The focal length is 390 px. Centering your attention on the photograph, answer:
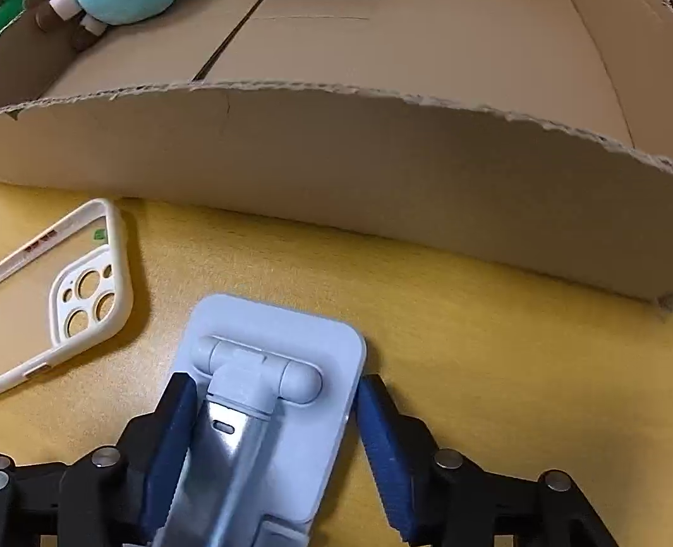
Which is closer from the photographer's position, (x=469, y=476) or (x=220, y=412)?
(x=469, y=476)

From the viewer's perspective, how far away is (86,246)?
15.5cm

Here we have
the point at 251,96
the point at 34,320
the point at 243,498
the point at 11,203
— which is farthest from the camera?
the point at 11,203

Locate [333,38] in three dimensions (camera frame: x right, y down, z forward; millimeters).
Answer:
(4, -139, 200)

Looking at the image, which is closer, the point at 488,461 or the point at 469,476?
the point at 469,476

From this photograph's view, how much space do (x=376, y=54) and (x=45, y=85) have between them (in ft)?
0.858

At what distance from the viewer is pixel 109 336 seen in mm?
135

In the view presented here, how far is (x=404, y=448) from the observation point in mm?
85

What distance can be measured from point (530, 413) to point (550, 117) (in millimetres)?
140

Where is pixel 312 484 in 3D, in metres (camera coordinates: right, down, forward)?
(-0.005, 0.061, 0.101)

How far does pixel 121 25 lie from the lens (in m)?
0.250

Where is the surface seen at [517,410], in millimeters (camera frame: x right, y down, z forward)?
(63, 45, 116)

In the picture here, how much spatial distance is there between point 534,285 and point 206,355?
0.389 ft

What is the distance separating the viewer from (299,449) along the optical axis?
0.105 meters

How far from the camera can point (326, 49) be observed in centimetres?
19.6

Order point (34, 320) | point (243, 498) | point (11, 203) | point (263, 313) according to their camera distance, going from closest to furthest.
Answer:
point (243, 498) < point (263, 313) < point (34, 320) < point (11, 203)

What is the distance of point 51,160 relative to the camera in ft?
0.422

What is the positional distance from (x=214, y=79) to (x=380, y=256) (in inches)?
5.58

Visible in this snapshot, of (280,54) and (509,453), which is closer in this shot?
(509,453)

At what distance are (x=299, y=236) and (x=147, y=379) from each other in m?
0.081

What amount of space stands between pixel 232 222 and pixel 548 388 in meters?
0.139

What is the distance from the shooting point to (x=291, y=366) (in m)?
0.107

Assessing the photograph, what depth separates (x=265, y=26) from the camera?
216 mm
